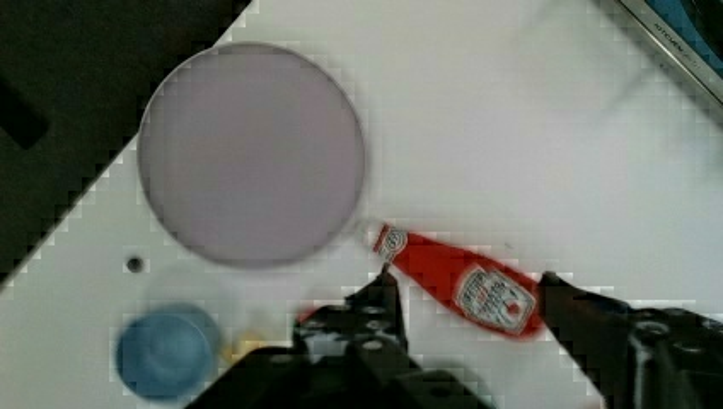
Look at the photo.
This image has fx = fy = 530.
How much farther from the viewer is the table located at 510,126 than the spot at pixel 628,379? Answer in a sentence.
Answer: The distance from the camera to the table located at 510,126 exceeds that to the spot at pixel 628,379 by 48.3 cm.
Quick one: depth of the Ketchup located at 461,282? Answer in a sentence.
Answer: From where the picture was taken, the Ketchup located at 461,282 is about 57.3 cm away.
From the camera, how far is the lilac plate located at 253,154? Answer in a sentence.
Answer: Relative to the camera, the lilac plate located at 253,154 sits at a depth of 59.7 cm.
From the lilac plate located at 253,154, how far is the Ketchup located at 461,282? Answer in a sentence.
Answer: The segment joining the lilac plate located at 253,154 and the Ketchup located at 461,282 has a length of 27.2 cm.
Compute the norm of the vector from the table located at 510,126 to the spot at pixel 628,379. Answer in a sentence.
Answer: The table located at 510,126 and the spot at pixel 628,379 sit about 51.0 cm from each other.
Report the depth value at the spot at pixel 411,111. Answer in a sentence.
Answer: Looking through the camera, the spot at pixel 411,111 is about 60.6 cm away.
The spot at pixel 53,253 is it farther from camera than the spot at pixel 106,60?
Answer: no
